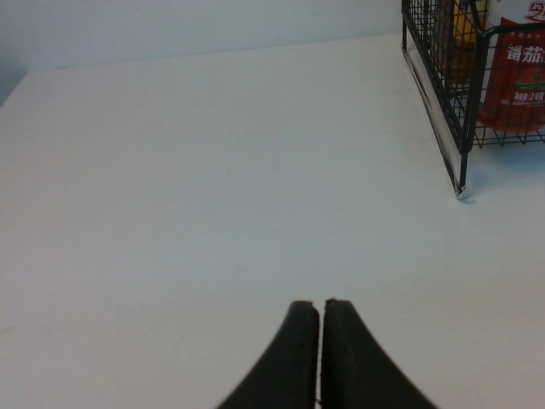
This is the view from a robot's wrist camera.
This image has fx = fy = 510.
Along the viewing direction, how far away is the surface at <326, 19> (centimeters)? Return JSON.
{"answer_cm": 54.7}
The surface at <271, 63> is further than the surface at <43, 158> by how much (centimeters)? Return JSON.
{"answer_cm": 8.9}
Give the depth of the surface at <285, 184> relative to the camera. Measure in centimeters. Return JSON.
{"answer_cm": 37.8}
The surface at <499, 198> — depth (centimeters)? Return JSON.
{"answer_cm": 33.8}
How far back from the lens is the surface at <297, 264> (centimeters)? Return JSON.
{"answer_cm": 31.6}
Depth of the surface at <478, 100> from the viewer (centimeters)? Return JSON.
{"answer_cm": 29.2}
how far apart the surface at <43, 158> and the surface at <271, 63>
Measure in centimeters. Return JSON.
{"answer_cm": 23.4}
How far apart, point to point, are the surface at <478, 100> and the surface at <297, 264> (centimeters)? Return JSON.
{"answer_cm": 14.5}
